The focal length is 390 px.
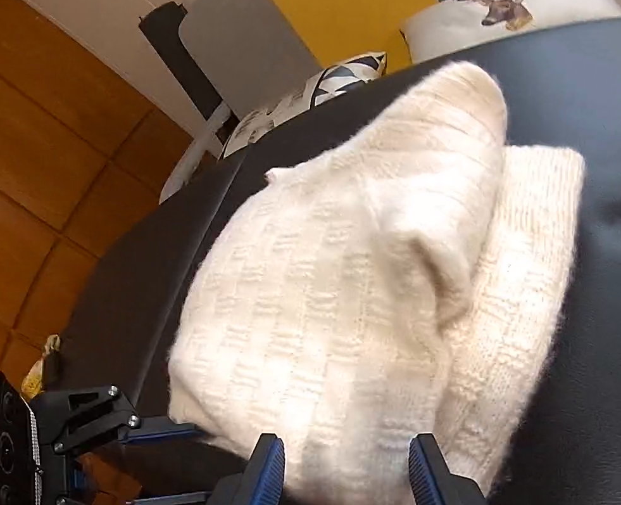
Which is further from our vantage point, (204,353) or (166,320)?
(166,320)

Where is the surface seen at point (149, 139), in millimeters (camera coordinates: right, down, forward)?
(-711, -528, 1578)

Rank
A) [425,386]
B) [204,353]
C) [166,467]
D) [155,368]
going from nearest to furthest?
1. [425,386]
2. [204,353]
3. [166,467]
4. [155,368]

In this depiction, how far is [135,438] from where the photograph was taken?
20.8cm

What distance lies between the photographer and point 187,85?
4.263 feet

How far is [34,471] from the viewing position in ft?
0.56

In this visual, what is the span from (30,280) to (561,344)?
144.7cm

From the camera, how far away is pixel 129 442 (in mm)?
209

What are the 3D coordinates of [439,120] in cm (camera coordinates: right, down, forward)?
(6.6, -7.3, 19.1)

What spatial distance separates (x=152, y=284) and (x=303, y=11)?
2.707 ft

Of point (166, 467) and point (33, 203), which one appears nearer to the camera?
point (166, 467)

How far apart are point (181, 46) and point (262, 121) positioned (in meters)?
0.55

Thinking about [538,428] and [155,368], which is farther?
[155,368]

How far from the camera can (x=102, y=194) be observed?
1.37m

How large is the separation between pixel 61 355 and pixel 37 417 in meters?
0.90

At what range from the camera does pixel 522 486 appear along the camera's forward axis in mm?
132

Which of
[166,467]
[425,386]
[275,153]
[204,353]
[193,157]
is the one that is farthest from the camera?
[193,157]

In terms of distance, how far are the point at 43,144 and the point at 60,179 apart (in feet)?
0.57

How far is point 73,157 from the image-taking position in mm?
1294

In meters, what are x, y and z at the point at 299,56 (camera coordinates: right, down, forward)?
(-0.044, -0.579, 1.034)

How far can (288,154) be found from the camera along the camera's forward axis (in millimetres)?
535

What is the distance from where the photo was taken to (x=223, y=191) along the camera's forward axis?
0.62 meters

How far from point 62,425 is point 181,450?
0.14 metres
